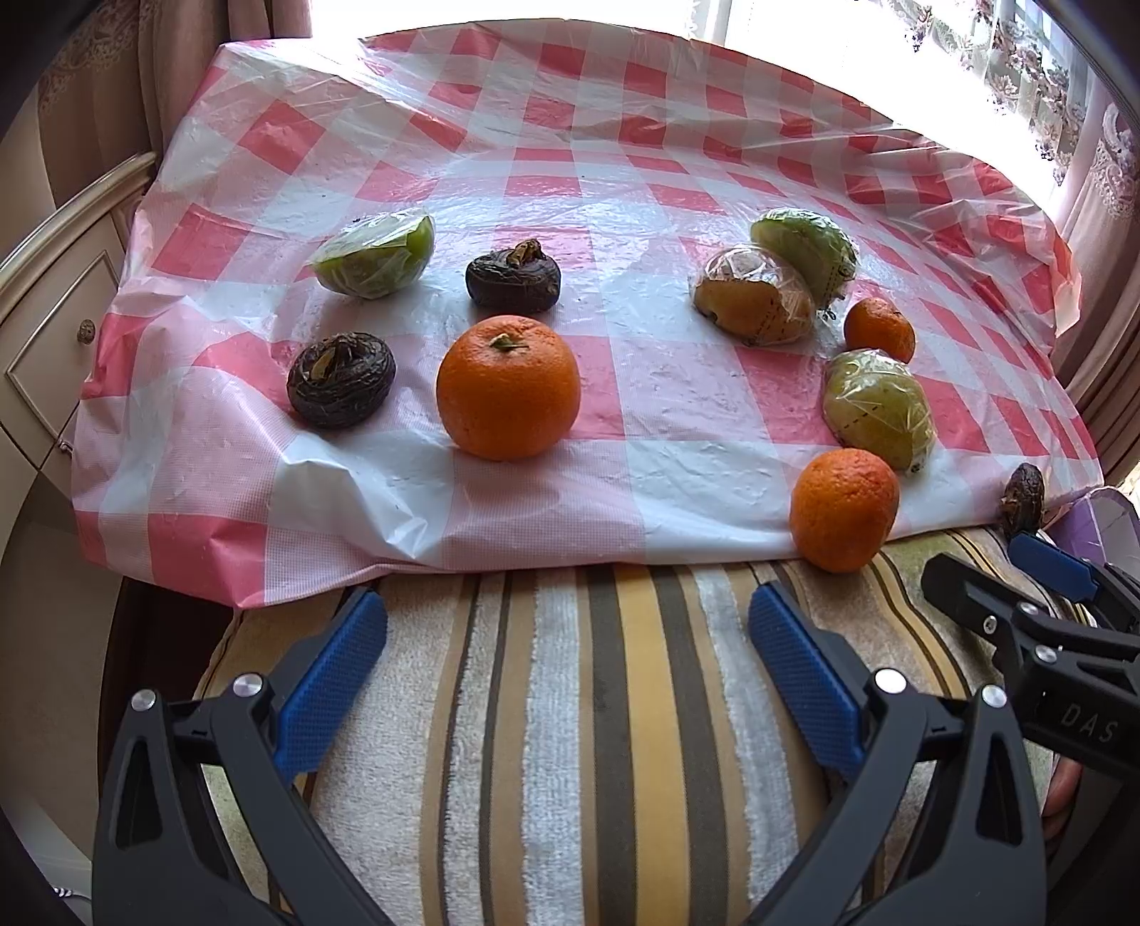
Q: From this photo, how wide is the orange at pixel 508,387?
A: 0.041 m
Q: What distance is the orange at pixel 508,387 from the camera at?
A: 0.114 m
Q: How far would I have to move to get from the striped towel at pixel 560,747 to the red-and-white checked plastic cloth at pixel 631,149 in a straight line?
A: 0.524 m
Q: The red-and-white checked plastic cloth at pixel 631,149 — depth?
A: 0.392 m
